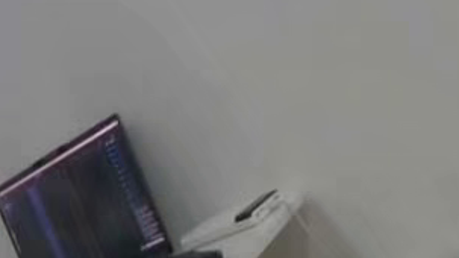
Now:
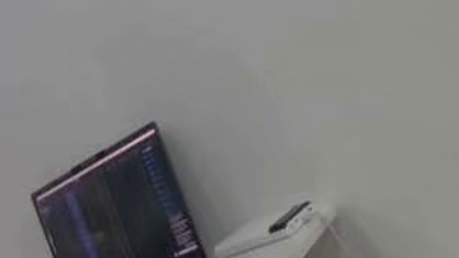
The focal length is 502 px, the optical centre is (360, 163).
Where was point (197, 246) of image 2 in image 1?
[164, 238]
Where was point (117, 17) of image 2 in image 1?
[74, 6]
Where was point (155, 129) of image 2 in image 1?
[118, 121]
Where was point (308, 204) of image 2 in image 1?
[274, 192]
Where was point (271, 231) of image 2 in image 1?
[238, 220]
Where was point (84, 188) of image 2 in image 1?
[46, 183]
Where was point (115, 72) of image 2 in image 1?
[74, 62]
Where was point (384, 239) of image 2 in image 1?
[351, 225]
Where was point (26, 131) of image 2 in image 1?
out of view
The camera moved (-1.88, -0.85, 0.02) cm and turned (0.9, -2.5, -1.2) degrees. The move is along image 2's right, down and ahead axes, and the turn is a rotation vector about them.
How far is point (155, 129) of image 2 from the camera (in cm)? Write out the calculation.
Same point in image 1: (118, 121)
Lens distortion: small
Corrected for the turn = (118, 121) rotated by (-0.9, 2.5, 1.2) degrees = (146, 125)
Parallax in x = 146 - 155 = -9 px, too small to triangulate
Estimated depth ≈ 89.2 cm
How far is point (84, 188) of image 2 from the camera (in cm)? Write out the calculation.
Same point in image 1: (46, 183)
Lens distortion: small
Corrected for the turn = (46, 183) rotated by (-0.9, 2.5, 1.2) degrees = (75, 184)
Parallax in x = 75 - 84 = -9 px, too small to triangulate
Estimated depth ≈ 97.1 cm
